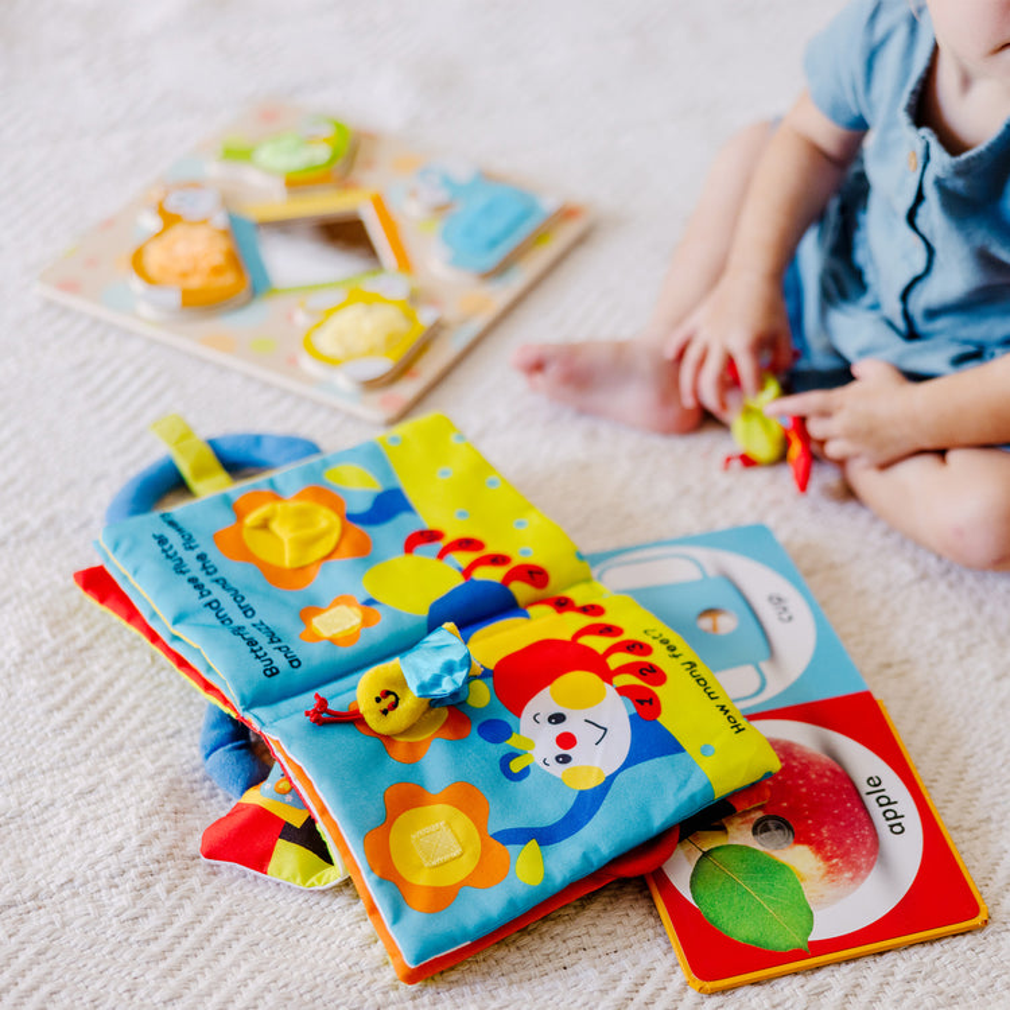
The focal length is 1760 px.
Tell me if the soft cloth book at column 434, row 679 would slide into a 9 cm opening without touching the sides.
A: No
B: Yes
Answer: A
